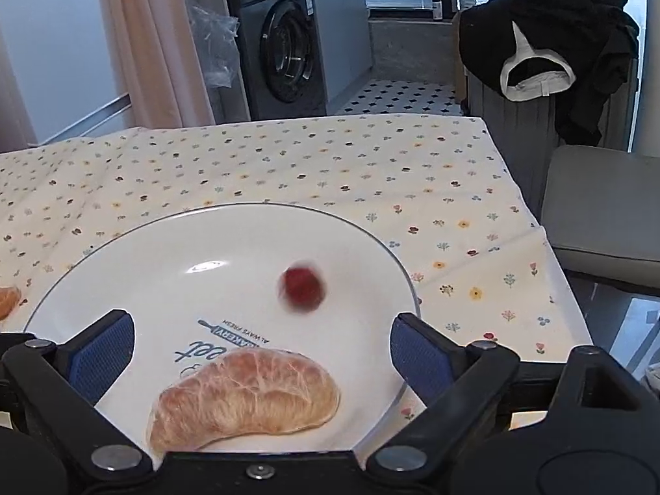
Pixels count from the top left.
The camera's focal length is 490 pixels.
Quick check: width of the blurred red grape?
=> Approximately 0.026m.
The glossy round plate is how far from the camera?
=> Estimated at 0.293m.
